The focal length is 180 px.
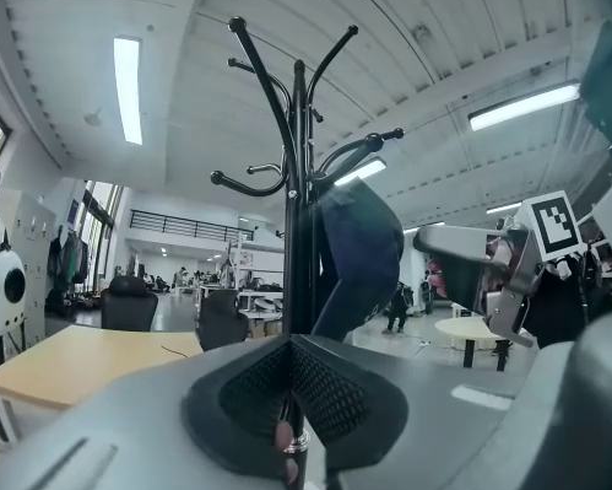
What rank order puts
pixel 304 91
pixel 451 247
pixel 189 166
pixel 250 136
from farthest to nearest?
pixel 189 166 > pixel 250 136 > pixel 304 91 > pixel 451 247

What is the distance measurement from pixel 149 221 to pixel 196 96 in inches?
185.84

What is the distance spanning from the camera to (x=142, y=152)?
1.74 meters

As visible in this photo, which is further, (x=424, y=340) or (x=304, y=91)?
(x=424, y=340)

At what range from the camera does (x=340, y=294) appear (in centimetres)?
19.3

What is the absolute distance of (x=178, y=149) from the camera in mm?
1975

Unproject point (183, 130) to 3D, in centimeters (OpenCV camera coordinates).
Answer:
(-140.8, -136.0, 169.2)

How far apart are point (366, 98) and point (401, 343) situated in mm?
3853

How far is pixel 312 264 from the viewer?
237 millimetres

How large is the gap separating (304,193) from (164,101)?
75.92 inches

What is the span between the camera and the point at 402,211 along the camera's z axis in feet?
13.57

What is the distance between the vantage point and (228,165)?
246.5 cm

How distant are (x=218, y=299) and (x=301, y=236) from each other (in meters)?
1.11

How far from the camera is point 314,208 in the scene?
9.71 inches

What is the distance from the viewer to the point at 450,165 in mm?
2334

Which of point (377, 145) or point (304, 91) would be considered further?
point (304, 91)

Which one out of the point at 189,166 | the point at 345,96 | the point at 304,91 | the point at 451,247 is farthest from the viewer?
the point at 189,166

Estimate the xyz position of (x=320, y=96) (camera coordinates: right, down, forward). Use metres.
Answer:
(0.163, -1.384, 1.462)

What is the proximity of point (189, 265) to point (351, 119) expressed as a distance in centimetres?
528.5

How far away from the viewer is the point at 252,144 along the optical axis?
2.08 meters

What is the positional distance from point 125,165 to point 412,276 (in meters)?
6.37

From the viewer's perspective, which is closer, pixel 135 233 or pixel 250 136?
pixel 250 136

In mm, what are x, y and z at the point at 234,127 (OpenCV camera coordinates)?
(-776, -1338, 1782)
